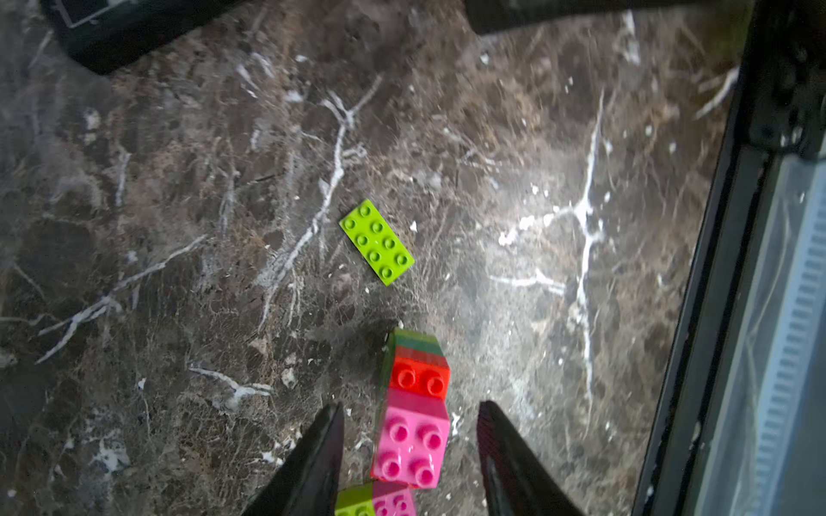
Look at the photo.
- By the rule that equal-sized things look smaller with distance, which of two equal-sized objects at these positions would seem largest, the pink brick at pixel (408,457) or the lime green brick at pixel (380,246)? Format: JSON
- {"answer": "the pink brick"}
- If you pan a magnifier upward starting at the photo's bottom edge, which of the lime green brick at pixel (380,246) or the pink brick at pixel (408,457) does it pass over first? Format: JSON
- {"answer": "the pink brick"}
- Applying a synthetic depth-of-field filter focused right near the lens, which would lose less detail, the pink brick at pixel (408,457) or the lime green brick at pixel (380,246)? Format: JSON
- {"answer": "the pink brick"}
